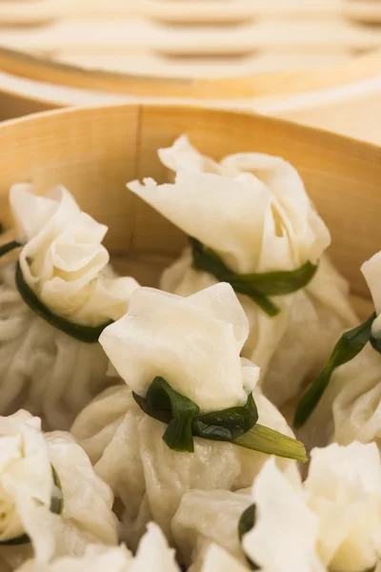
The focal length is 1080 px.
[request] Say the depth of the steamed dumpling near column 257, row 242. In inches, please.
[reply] 10
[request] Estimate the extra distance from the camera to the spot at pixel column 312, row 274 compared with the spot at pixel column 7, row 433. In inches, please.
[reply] 2
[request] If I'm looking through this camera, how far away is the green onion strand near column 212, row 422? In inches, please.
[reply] 8
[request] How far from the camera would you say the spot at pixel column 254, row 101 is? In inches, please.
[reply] 12
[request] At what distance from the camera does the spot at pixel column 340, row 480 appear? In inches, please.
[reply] 7
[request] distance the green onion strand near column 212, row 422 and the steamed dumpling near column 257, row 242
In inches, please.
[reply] 2
